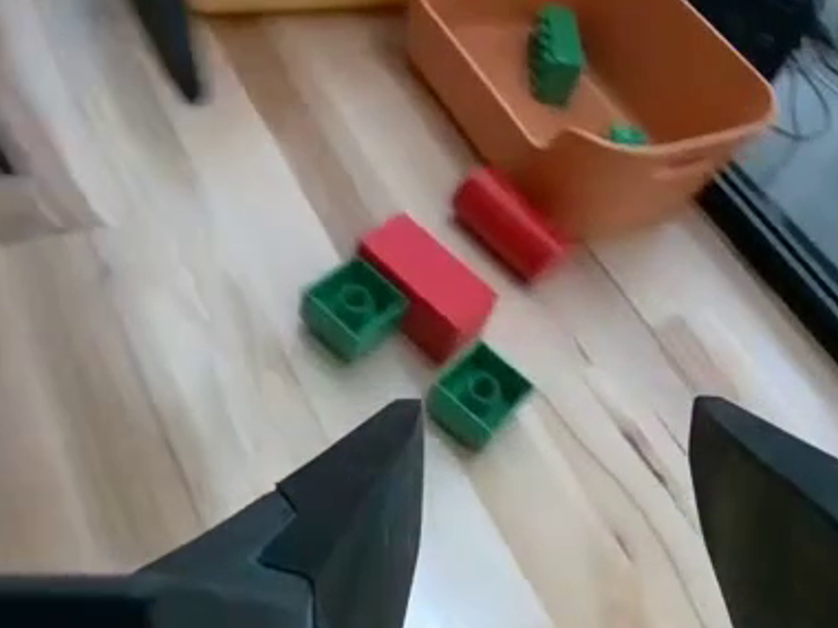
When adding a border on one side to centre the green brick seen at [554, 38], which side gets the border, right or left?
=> right
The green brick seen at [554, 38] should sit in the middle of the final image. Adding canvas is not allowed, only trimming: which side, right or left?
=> left
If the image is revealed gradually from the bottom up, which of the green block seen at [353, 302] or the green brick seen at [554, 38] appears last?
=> the green brick
